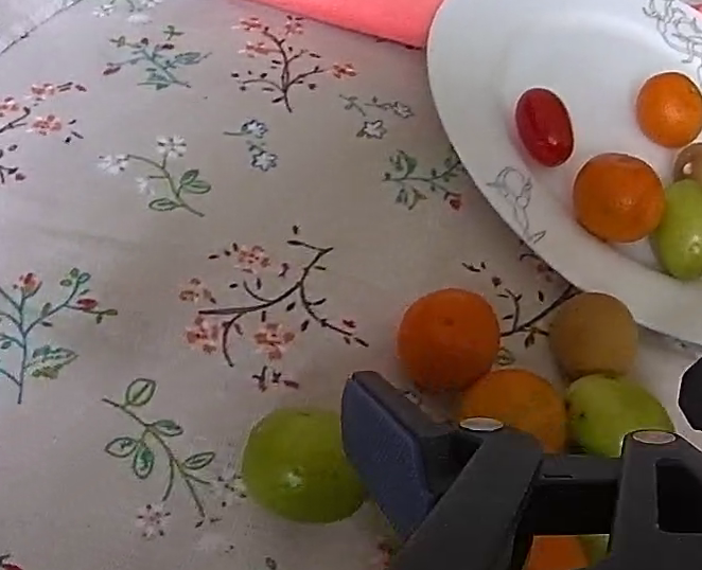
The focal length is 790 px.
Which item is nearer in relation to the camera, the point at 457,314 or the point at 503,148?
the point at 457,314

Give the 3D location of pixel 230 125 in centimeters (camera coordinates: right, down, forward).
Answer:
(-4.2, -5.7, 27.6)

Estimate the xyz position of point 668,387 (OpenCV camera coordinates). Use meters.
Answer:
(0.107, 0.035, 0.248)

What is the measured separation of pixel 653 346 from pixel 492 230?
0.229ft

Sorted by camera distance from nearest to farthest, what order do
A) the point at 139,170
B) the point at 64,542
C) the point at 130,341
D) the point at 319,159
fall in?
the point at 64,542 → the point at 130,341 → the point at 139,170 → the point at 319,159

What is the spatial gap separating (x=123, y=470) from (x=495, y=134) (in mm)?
174

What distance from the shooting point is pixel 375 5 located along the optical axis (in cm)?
31.5

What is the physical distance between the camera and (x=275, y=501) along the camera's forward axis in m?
0.187

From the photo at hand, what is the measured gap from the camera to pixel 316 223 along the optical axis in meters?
0.259

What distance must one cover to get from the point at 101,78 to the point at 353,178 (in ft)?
0.336

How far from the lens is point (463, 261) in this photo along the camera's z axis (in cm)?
26.2

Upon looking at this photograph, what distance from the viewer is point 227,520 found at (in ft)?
0.645

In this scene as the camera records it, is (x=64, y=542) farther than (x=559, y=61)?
No

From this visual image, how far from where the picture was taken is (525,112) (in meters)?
0.283

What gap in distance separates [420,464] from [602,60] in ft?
0.902

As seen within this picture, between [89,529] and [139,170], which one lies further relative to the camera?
[139,170]

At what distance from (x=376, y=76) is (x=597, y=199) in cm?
10.6

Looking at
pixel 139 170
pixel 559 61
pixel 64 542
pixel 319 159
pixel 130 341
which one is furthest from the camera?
pixel 559 61

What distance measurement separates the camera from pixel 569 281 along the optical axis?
0.251 m

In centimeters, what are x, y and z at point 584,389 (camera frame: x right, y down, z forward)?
(6.8, 3.1, 22.1)

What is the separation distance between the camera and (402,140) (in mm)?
292

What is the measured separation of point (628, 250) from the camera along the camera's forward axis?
272 millimetres

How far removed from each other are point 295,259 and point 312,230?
0.013 m
